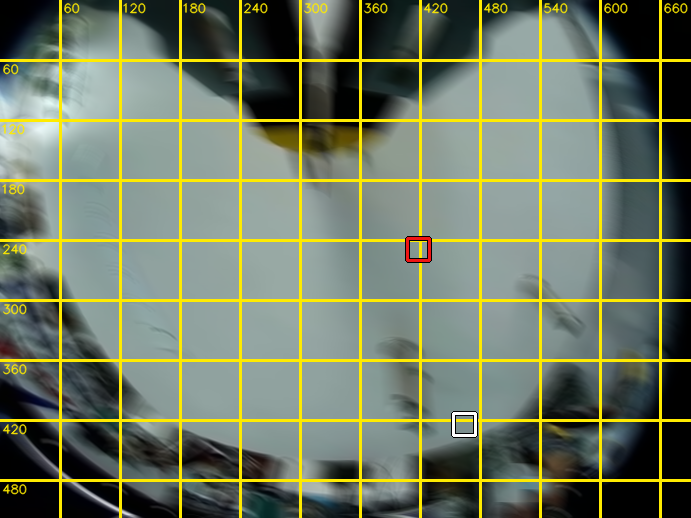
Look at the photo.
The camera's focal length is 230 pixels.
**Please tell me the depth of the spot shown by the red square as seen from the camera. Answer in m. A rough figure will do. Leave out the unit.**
0.15

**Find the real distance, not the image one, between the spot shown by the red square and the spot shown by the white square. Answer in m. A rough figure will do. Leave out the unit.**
0.37

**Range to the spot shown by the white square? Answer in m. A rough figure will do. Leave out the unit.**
0.26

